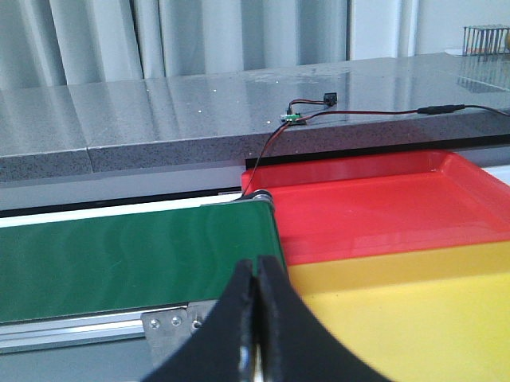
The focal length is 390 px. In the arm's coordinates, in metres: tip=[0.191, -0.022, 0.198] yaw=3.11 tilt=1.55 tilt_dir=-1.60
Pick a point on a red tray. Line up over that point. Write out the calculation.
Red tray: at (374, 208)
Spot straight below the gripper: below the image
Error right in the image ≈ 0.141 m
Error up in the image ≈ 0.381 m
Image right, in the arm's axes = (cos(yaw), sin(yaw)) = (cos(3.11), sin(3.11)) = (-1.000, 0.032)
Image up, in the arm's axes = (-sin(yaw), cos(yaw)) = (-0.032, -1.000)
Move = error right · image right + error up · image up = 0.141 · (-1.000, 0.032) + 0.381 · (-0.032, -1.000) = (-0.153, -0.376) m
Goal = tip + move = (0.191, -0.022) + (-0.153, -0.376) = (0.038, -0.398) m
Distance to move = √((-0.153)² + (-0.376)²) = 0.406 m
Lined up before moving (within 0.02 m)? 0.406 ≥ 0.02, so no
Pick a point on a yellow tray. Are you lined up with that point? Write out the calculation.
Yellow tray: at (414, 318)
Spot straight below the gripper: below the image
Error right in the image ≈ 0.118 m
Error up in the image ≈ 0.180 m
Image right, in the arm's axes = (cos(yaw), sin(yaw)) = (cos(3.11), sin(3.11)) = (-1.000, 0.032)
Image up, in the arm's axes = (-sin(yaw), cos(yaw)) = (-0.032, -1.000)
Move = error right · image right + error up · image up = 0.118 · (-1.000, 0.032) + 0.180 · (-0.032, -1.000) = (-0.124, -0.176) m
Goal = tip + move = (0.191, -0.022) + (-0.124, -0.176) = (0.067, -0.198) m
Distance to move = √((-0.124)² + (-0.176)²) = 0.215 m
Lined up (within 0.02 m)? 0.215 ≥ 0.02, so no
